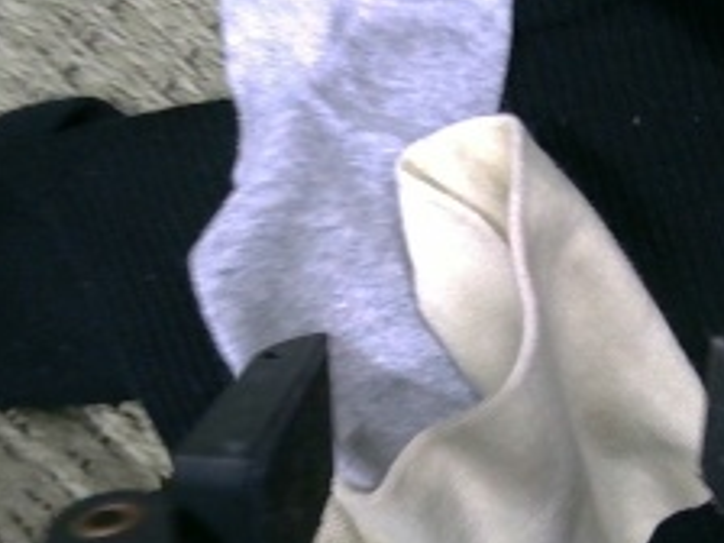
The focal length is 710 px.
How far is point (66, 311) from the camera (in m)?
0.169
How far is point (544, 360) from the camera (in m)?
0.124
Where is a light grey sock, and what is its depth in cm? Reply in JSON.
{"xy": [366, 37], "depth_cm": 14.6}
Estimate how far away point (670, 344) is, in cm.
13.9
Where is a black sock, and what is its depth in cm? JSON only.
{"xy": [46, 221], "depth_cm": 16.6}
